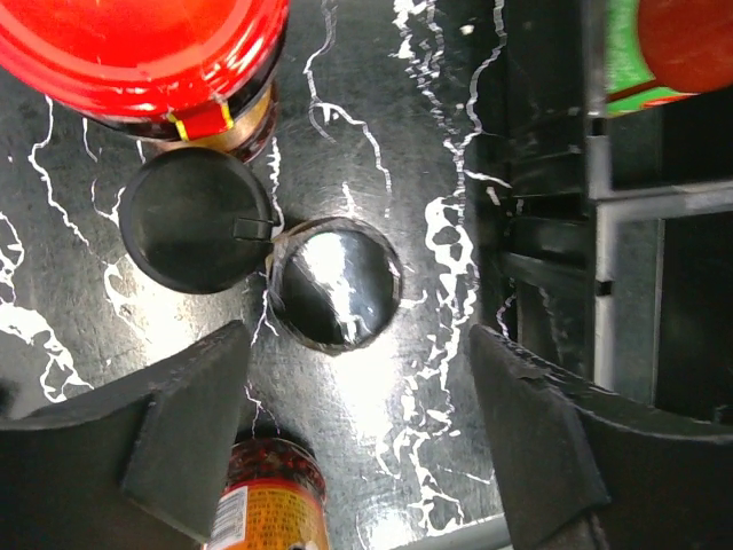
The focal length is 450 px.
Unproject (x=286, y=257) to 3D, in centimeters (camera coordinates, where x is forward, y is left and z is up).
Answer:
(12.6, 2.3, 0.6)

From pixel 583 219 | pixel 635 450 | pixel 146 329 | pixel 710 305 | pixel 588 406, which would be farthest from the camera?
pixel 710 305

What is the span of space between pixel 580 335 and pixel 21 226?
0.262 metres

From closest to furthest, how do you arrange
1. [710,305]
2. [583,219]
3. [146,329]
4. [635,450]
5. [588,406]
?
[635,450], [588,406], [583,219], [146,329], [710,305]

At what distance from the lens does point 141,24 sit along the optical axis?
85 millimetres

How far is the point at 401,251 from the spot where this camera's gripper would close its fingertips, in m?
0.103

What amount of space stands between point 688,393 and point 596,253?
16.0 centimetres

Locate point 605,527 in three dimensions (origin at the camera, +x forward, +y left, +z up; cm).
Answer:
(7.1, -3.8, -4.0)

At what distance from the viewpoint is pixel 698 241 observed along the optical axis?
249 millimetres

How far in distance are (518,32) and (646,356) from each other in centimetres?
21.1

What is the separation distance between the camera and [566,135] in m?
0.184

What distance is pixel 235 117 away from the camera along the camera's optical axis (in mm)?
112

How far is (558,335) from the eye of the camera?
0.744ft

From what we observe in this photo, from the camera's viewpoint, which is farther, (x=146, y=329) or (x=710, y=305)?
(x=710, y=305)

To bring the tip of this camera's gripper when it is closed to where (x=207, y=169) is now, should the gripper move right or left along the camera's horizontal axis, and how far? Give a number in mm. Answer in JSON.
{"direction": "left", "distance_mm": 42}

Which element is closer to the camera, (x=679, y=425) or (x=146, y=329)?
(x=679, y=425)

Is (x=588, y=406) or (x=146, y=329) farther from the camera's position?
(x=146, y=329)

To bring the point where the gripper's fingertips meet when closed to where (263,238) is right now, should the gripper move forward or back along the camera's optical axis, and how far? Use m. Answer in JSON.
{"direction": "back", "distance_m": 0.023}

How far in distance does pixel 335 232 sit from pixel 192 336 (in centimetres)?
13.4

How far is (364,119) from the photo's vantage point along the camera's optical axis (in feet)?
0.755

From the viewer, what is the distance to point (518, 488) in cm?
10.5

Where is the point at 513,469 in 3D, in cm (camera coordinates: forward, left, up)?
(10.8, -3.5, -4.6)

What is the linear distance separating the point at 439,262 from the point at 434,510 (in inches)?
5.99

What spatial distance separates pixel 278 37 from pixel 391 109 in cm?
14.3

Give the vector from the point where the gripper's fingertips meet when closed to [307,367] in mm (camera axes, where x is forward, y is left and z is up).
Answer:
(93, 31, -28)

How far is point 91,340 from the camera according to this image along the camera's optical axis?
216mm

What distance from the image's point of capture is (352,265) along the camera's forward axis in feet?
0.427
